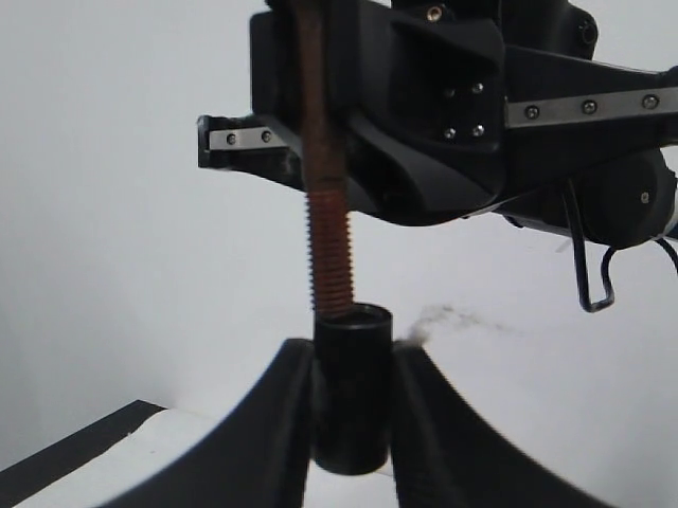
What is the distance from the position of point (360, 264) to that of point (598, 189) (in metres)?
0.458

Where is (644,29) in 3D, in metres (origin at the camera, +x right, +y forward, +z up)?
(0.284, 0.492, 0.189)

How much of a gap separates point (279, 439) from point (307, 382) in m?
0.026

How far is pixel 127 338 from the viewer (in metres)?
0.830

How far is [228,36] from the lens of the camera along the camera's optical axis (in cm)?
65.6

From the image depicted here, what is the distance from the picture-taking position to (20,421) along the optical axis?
3.199ft

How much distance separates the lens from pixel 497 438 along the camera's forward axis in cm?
7.8

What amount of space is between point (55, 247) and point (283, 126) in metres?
0.855

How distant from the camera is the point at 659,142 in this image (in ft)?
0.517

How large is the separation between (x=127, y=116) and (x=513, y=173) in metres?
0.688

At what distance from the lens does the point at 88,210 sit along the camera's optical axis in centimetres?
80.4

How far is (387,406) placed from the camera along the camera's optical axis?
111 millimetres

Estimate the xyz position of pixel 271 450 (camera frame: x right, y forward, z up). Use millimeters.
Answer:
(-10, 74, -31)

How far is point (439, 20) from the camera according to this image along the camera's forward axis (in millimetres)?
144

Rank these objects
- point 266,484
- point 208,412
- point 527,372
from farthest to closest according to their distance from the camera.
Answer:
1. point 208,412
2. point 527,372
3. point 266,484

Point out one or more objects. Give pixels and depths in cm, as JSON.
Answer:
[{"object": "sleeve", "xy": [351, 414], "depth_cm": 10.8}, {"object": "bolt", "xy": [328, 248], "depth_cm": 11.6}]

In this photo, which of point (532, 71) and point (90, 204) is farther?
point (90, 204)

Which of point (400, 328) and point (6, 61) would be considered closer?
point (400, 328)
